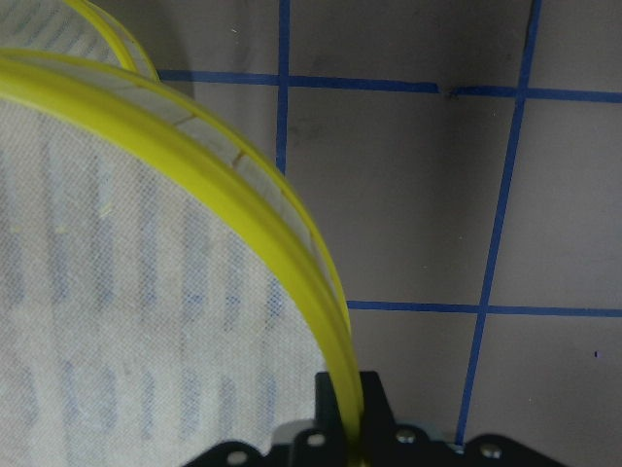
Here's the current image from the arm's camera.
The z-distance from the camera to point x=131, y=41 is sixteen inches.
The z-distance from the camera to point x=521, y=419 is twenty-two inches.
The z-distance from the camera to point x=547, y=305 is twenty inches.
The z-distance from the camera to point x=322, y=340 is four inches.
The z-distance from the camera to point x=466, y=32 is seventeen inches.
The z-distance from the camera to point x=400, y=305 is twenty inches.
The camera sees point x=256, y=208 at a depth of four inches.
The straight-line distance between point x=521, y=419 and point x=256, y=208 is twenty-three inches.
